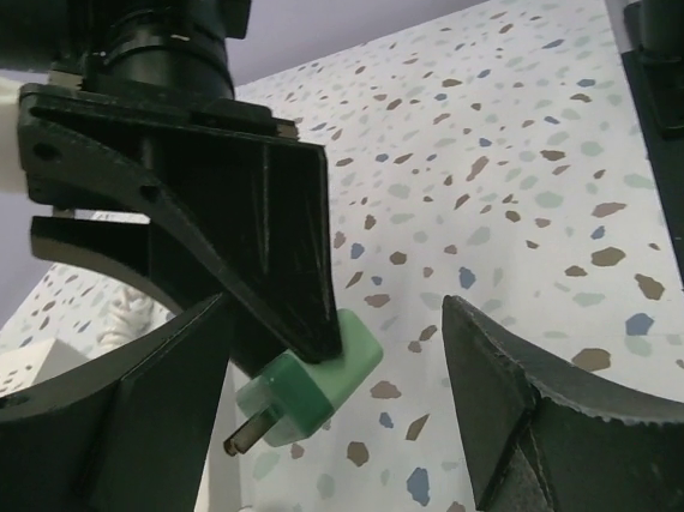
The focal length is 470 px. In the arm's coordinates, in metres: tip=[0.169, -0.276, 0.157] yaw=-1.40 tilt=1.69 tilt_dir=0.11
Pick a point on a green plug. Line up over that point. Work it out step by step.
Green plug: pixel (313, 390)
Going straight down, the gripper lands at: (474, 474)
Error right in the image ≈ -0.020 m
Error up in the image ≈ -0.014 m (measured in the arm's xy plane; from this camera angle, the point appears above the landing spot)
Image right, in the arm's axes = (cos(yaw), sin(yaw)) = (cos(-1.40), sin(-1.40)) = (0.170, -0.985)
Image up, in the arm's axes = (-sin(yaw), cos(yaw)) = (0.985, 0.170)
Move = error right × image right + error up × image up = -0.020 × (0.170, -0.985) + (-0.014) × (0.985, 0.170) = (-0.017, 0.017) m
Target = tip + move = (0.169, -0.276) + (-0.017, 0.017) = (0.152, -0.259) m
Length of the move = √((-0.017)² + 0.017²) = 0.024 m
Lined up before the move (within 0.02 m)? 0.024 ≥ 0.02, so no
